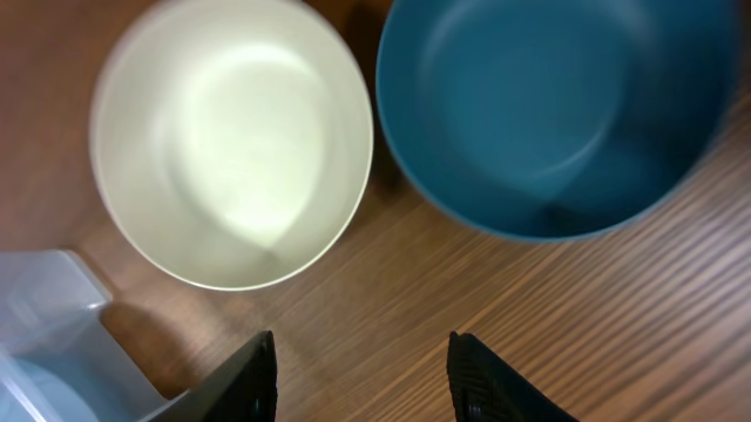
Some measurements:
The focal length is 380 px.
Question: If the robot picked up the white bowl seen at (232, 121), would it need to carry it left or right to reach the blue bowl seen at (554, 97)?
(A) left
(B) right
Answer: B

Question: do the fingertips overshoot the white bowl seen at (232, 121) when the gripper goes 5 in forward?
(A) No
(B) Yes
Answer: A

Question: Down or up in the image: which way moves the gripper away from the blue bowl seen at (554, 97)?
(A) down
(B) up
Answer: A

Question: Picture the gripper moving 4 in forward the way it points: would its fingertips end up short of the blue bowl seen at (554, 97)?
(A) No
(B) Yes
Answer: B

